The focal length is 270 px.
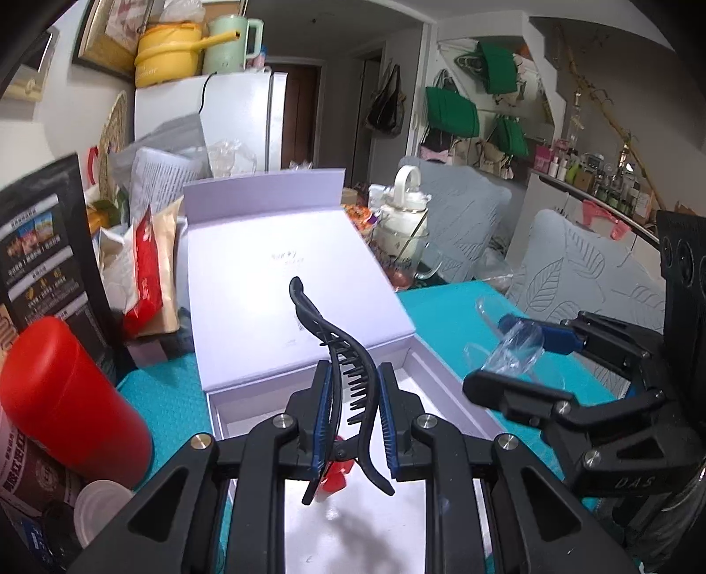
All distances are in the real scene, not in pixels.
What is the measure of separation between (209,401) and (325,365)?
14.4cm

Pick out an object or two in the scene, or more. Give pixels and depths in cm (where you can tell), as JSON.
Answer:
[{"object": "open lilac box", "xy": [445, 383], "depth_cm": 25.4}, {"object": "long toothed hair clip", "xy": [342, 366]}]

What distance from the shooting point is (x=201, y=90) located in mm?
540

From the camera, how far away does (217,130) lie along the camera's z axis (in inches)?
25.42

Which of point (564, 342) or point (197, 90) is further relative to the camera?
point (197, 90)

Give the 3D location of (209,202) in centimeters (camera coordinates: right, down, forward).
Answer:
(-17.8, -12.1, 29.3)

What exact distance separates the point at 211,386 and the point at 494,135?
100.62 inches

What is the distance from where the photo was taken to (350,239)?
34.5 cm

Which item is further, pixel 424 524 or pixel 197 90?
pixel 197 90

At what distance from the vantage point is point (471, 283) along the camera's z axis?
472mm

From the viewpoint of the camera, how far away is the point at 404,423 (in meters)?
0.078

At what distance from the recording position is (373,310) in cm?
28.6

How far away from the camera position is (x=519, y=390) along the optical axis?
9.3 cm

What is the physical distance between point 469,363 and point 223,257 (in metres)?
0.330

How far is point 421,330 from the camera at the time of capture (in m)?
0.365

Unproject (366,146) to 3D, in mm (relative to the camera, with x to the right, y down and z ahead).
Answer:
(157, -1611, 2551)

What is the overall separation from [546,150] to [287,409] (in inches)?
73.79

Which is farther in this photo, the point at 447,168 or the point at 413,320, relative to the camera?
the point at 447,168
